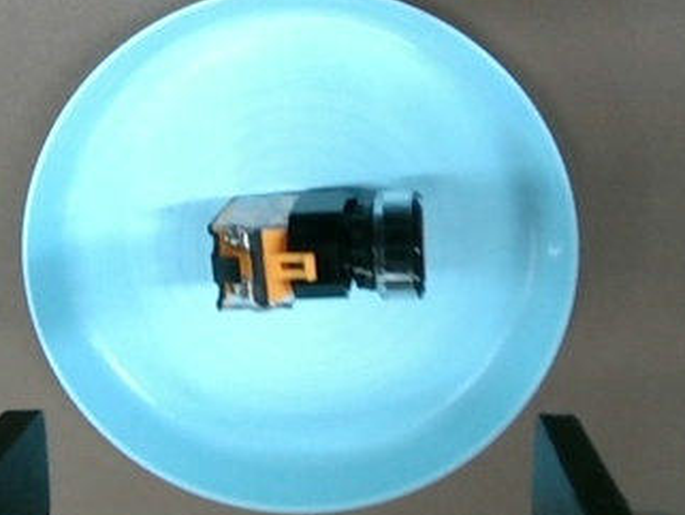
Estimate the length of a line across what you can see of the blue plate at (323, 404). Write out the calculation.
Physical size ~ 18.5 cm
Opposite edges: (24, 248), (577, 248)
Apparent size = 577 - 24 = 553 px
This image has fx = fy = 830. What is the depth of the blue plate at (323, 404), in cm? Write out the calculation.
Depth = focal length * physical size / apparent size = 830 * 18.5 / 553 = 27.8 cm
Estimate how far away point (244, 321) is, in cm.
29.5
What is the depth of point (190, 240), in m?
0.29
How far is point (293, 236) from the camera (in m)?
0.25
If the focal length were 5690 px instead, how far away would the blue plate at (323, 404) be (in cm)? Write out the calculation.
Depth = focal length * physical size / apparent size = 5690 * 18.5 / 553 = 190.4 cm
